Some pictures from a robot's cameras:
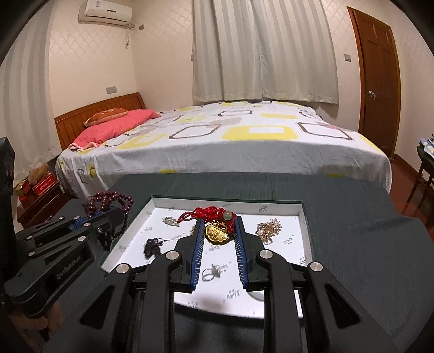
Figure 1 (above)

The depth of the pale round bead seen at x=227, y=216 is 0.128 m.
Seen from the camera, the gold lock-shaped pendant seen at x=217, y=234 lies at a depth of 0.124 m.
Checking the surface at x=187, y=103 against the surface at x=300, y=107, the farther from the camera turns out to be the surface at x=187, y=103.
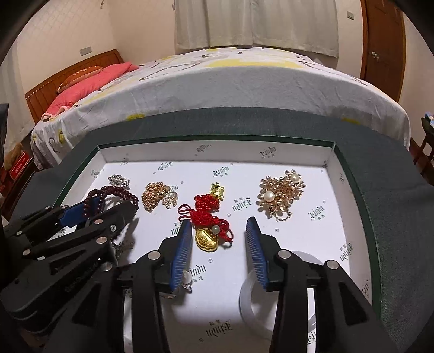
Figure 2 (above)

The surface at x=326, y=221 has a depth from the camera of 0.126 m.
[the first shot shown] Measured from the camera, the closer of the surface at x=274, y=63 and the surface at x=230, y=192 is the surface at x=230, y=192.
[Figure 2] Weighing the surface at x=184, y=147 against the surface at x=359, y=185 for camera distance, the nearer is the surface at x=359, y=185.
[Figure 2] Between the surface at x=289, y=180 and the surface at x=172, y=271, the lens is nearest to the surface at x=172, y=271.
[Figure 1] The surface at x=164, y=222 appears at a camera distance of 0.330 m.
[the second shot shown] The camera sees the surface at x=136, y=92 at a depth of 0.375 m.
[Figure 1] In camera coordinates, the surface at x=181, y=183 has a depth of 0.500 m.
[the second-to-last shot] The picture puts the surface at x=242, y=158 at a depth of 0.508 m.
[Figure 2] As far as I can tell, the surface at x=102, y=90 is 0.649 m from the camera.
